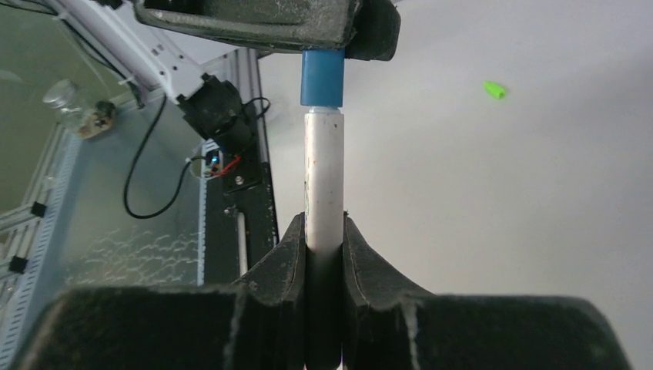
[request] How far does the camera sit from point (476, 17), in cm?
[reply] About 59.7 cm
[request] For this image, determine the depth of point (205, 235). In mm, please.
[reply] About 524 mm
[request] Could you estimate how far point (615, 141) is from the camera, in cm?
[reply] About 40.8 cm
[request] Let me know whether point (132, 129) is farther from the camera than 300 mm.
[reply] Yep
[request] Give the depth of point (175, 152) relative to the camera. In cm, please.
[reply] About 65.6 cm
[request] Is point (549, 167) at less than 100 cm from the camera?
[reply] Yep
